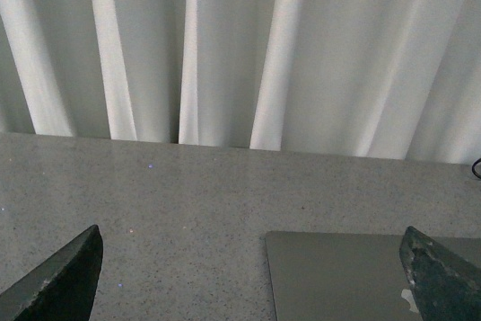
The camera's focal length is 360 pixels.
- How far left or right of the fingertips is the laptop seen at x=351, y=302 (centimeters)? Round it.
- 14 cm to the right
